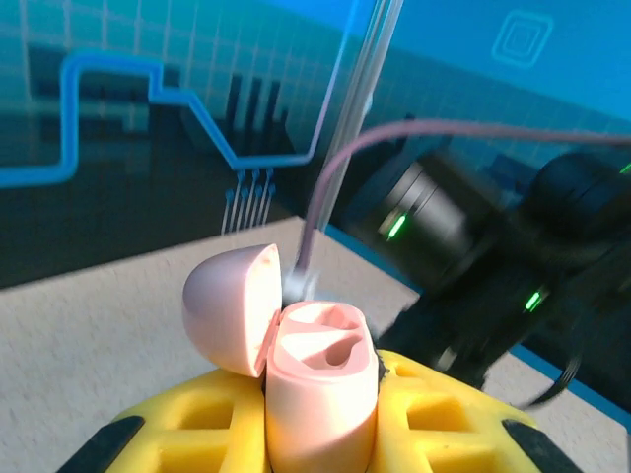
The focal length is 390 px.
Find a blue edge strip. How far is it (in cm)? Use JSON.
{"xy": [593, 398], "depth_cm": 63.6}
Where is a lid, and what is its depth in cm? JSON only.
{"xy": [233, 293], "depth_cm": 7.5}
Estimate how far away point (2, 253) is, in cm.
45.4
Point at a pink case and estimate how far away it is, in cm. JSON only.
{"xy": [316, 349], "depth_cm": 7.9}
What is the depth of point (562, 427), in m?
0.545
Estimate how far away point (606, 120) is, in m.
0.581
